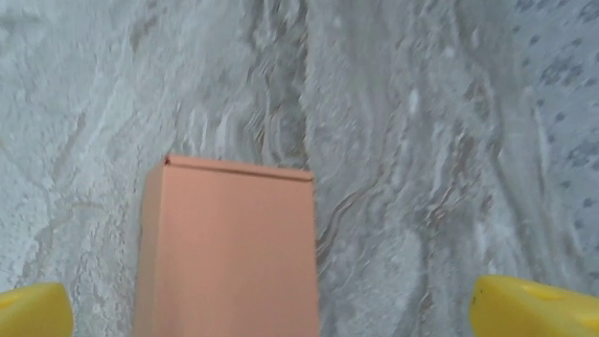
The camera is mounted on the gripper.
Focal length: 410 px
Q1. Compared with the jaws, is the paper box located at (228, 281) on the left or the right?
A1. left

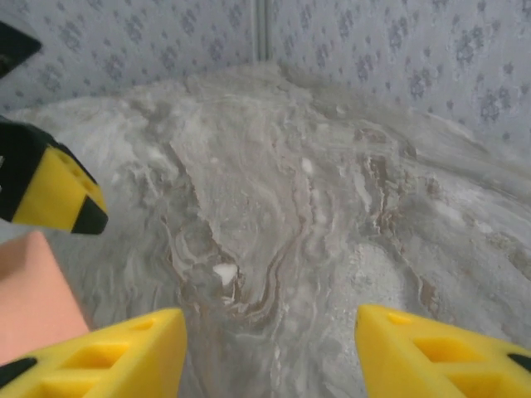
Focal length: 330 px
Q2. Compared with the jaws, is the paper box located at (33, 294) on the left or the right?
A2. left

